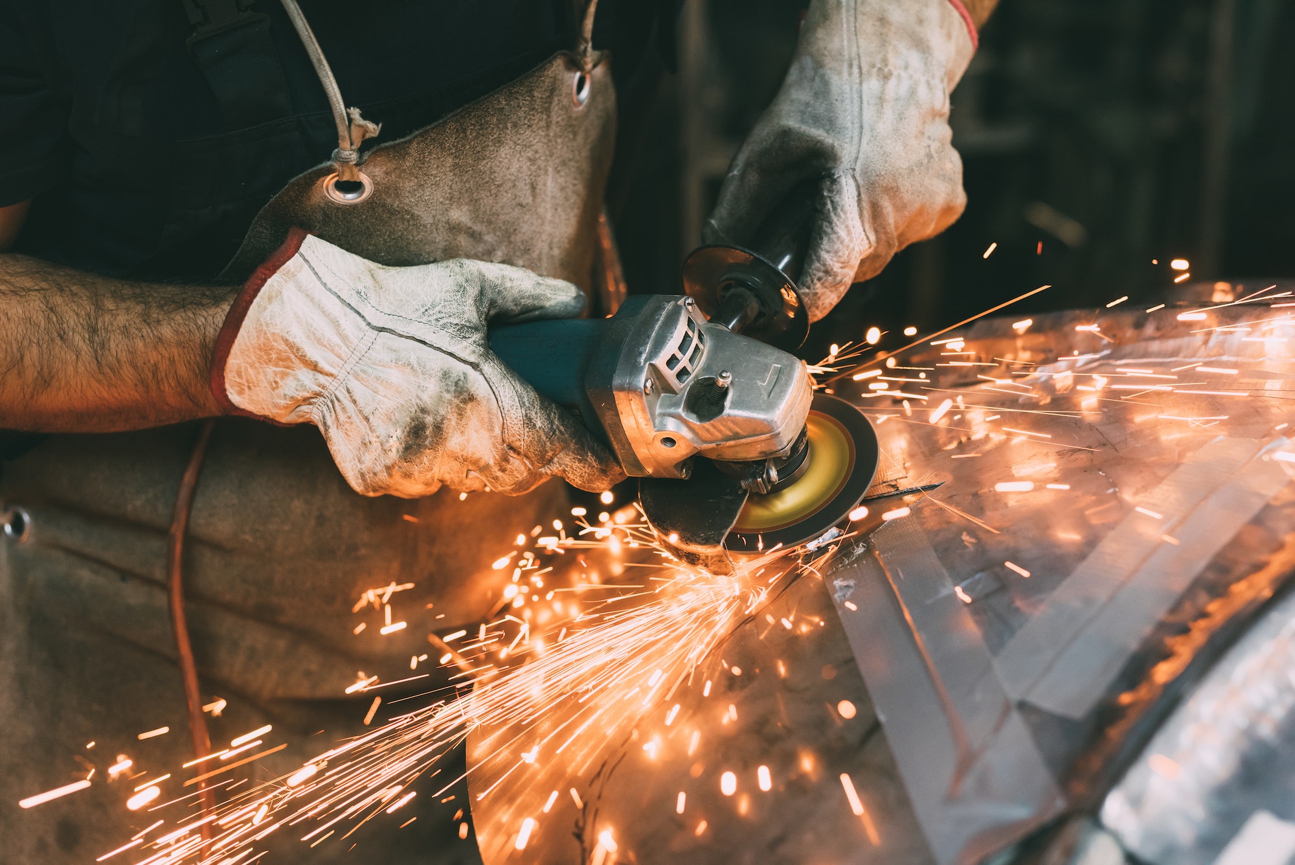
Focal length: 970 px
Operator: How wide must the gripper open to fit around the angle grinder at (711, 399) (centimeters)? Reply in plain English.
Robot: I'd estimate 15.6 cm.
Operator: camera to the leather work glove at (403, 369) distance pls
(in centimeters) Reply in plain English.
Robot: Looks like 49.9 cm.
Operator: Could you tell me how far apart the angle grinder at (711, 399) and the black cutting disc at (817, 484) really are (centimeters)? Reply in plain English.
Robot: It comes to 8.5 cm.
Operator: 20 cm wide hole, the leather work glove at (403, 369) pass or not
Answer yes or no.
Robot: Yes
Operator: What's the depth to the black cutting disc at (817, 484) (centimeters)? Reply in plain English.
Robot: 50.7 cm.
